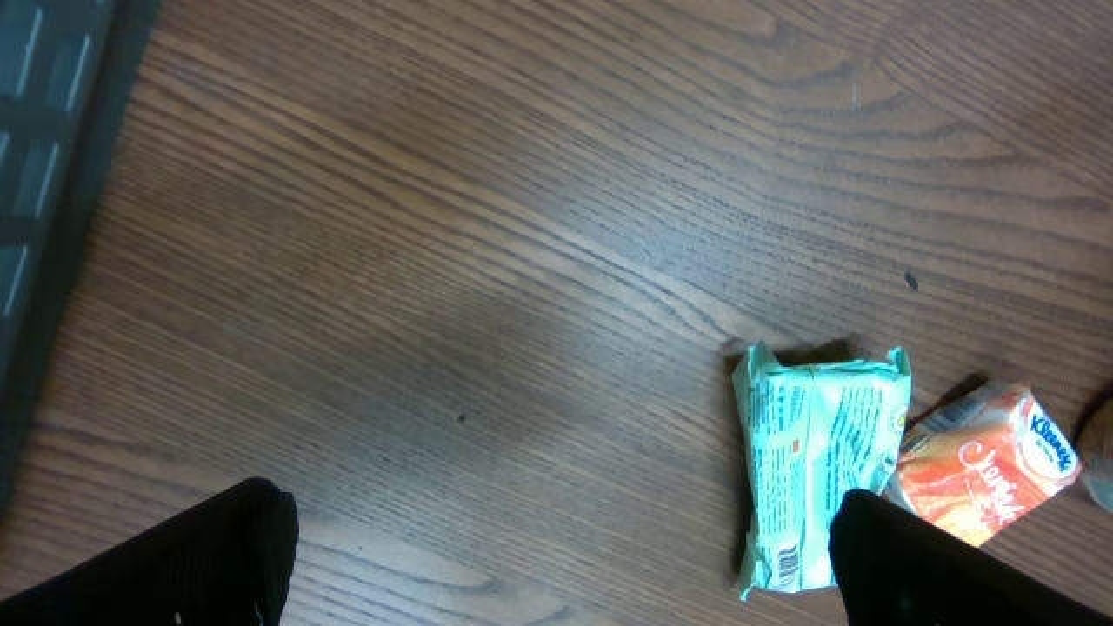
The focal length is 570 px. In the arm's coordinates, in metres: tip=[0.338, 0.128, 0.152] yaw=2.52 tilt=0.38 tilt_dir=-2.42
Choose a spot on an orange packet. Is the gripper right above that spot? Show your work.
Orange packet: pixel (986, 461)
Going straight down, the gripper lands at: (523, 358)
Error right in the image ~ 0.206 m
Error up in the image ~ -0.042 m
Image right, in the arm's axes = (cos(yaw), sin(yaw)) = (cos(2.52), sin(2.52)) = (-0.813, 0.582)
Image up, in the arm's axes = (-sin(yaw), cos(yaw)) = (-0.582, -0.813)
Move = error right * image right + error up * image up = 0.206 * (-0.813, 0.582) + (-0.042) * (-0.582, -0.813) = (-0.143, 0.154) m
Goal = tip + move = (0.338, 0.128) + (-0.143, 0.154) = (0.195, 0.282) m
Length of the move = sqrt((-0.143)**2 + 0.154**2) = 0.210 m
Lined up (within 0.02 m)? 0.210 >= 0.02, so no
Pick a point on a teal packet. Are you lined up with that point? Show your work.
Teal packet: pixel (825, 411)
Going straight down, the gripper lands at: (523, 358)
Error right in the image ~ 0.127 m
Error up in the image ~ -0.018 m
Image right, in the arm's axes = (cos(yaw), sin(yaw)) = (cos(2.52), sin(2.52)) = (-0.813, 0.582)
Image up, in the arm's axes = (-sin(yaw), cos(yaw)) = (-0.582, -0.813)
Move = error right * image right + error up * image up = 0.127 * (-0.813, 0.582) + (-0.018) * (-0.582, -0.813) = (-0.093, 0.089) m
Goal = tip + move = (0.338, 0.128) + (-0.093, 0.089) = (0.245, 0.217) m
Length of the move = sqrt((-0.093)**2 + 0.089**2) = 0.129 m
Lined up (within 0.02 m)? 0.129 >= 0.02, so no
